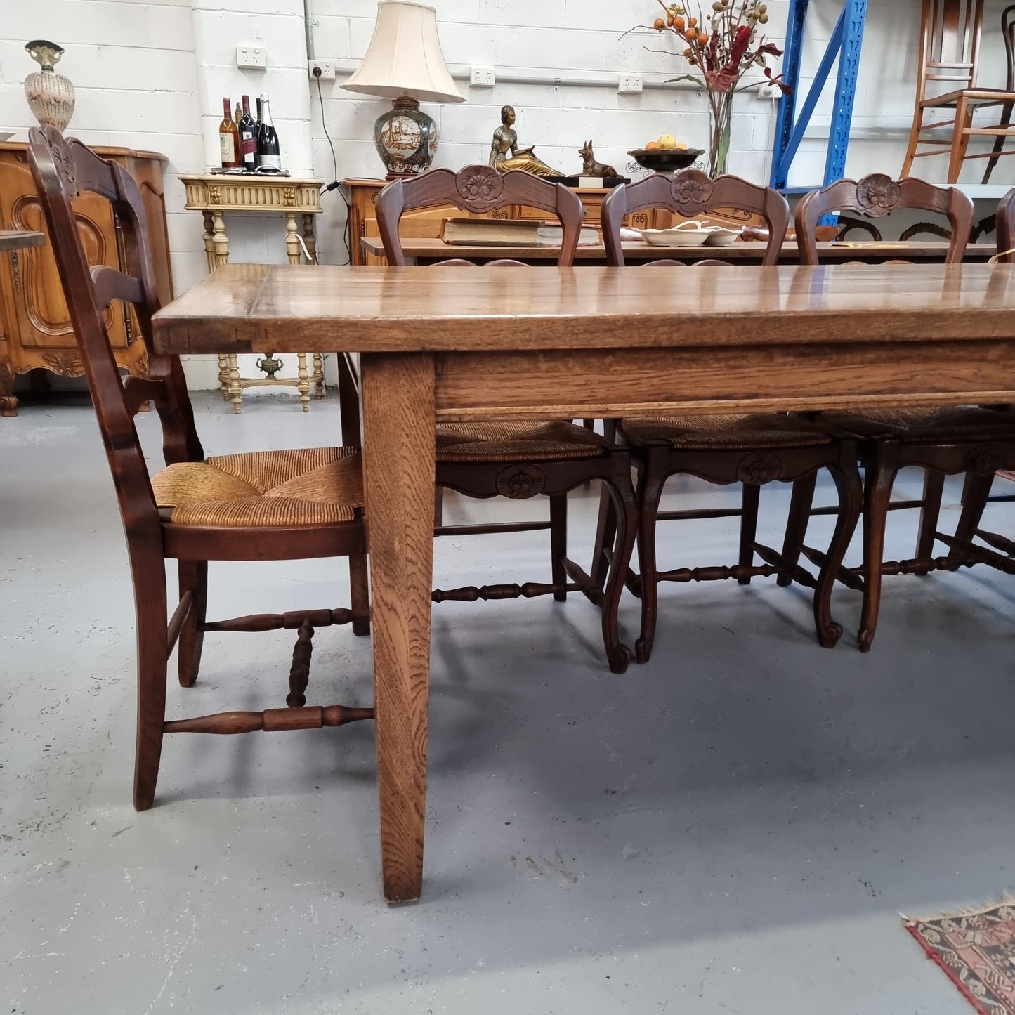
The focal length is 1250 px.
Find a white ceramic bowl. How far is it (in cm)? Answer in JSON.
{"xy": [675, 237], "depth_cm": 402.0}
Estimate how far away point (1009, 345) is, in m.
2.668
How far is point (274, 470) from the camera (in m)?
3.093
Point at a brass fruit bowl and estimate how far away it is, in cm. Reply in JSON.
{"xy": [665, 159], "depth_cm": 437.0}
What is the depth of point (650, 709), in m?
3.194
